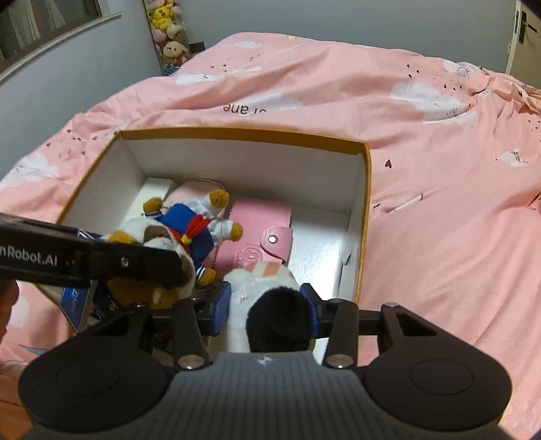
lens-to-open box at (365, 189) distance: 18.2 cm.
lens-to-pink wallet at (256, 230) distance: 27.2 cm.
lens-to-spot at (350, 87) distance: 40.1 cm.
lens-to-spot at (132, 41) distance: 123.1 cm.
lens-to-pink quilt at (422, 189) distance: 28.5 cm.
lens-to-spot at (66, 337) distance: 21.8 cm.
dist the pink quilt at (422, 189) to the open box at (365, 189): 16.5 cm.
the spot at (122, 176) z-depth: 28.1 cm.
